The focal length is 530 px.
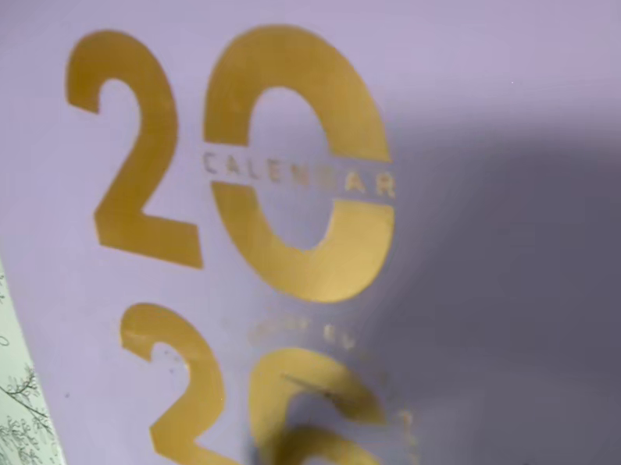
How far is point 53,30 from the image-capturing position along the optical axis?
0.108 m

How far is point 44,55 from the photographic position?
0.113m

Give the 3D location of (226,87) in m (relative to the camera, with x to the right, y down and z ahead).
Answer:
(-0.011, -0.020, 0.087)

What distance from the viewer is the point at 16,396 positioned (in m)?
0.322

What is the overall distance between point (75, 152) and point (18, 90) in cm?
1.5

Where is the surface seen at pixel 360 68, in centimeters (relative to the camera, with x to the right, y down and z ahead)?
(0.7, -2.0, 7.1)

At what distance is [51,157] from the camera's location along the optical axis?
12.4 cm

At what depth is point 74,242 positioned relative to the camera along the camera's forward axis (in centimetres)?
13.3

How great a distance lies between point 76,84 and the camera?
110 millimetres

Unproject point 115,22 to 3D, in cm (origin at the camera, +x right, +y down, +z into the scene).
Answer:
(-2.8, -3.1, 9.7)

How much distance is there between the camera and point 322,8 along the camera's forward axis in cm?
7.1

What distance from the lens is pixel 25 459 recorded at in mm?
337

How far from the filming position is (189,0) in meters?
0.086
